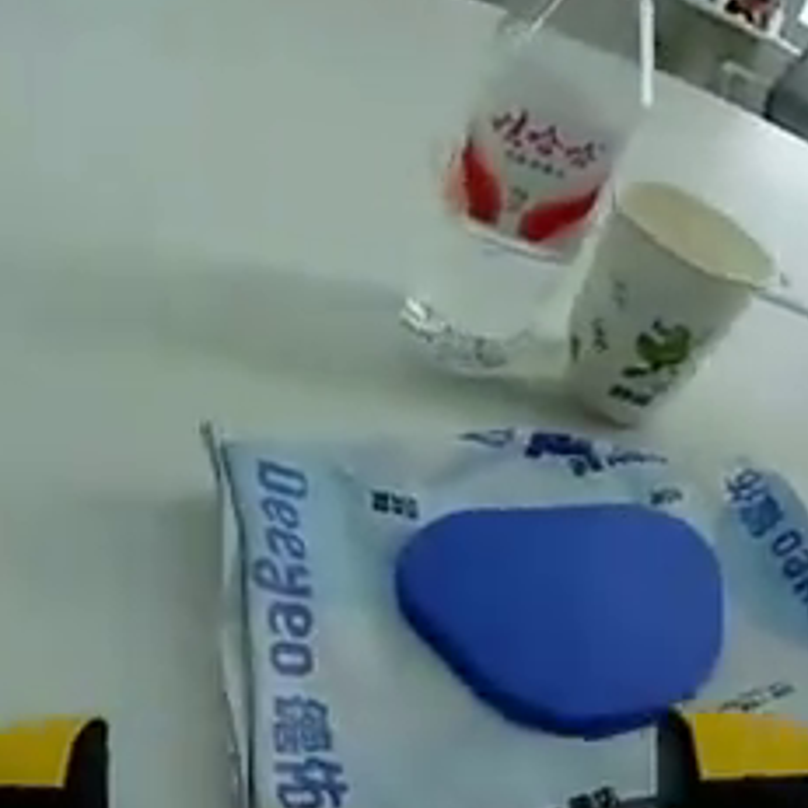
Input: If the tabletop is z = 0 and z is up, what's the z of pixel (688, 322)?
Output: 5.8 cm
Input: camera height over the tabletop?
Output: 17.1 cm
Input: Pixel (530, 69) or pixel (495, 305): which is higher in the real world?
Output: pixel (530, 69)
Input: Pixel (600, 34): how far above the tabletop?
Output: 13.6 cm
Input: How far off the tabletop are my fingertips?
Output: 5.3 cm
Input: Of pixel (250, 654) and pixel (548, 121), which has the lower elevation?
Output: pixel (250, 654)
